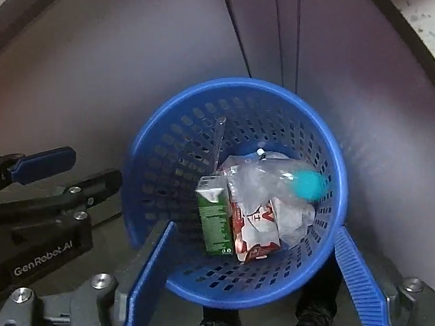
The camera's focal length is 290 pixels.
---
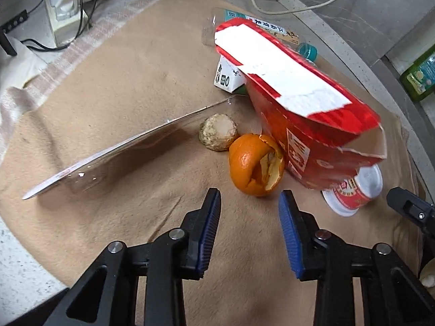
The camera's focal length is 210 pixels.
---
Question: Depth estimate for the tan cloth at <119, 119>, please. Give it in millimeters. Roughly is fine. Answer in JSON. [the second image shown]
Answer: {"value_mm": 162}

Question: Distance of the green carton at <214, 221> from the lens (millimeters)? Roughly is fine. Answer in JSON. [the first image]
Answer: {"value_mm": 408}

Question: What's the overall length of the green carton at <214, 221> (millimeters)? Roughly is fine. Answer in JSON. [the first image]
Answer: {"value_mm": 122}

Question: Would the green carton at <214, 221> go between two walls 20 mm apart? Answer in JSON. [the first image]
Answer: {"value": false}

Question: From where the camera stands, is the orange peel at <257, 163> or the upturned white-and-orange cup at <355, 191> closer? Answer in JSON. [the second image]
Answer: {"value": "orange peel"}

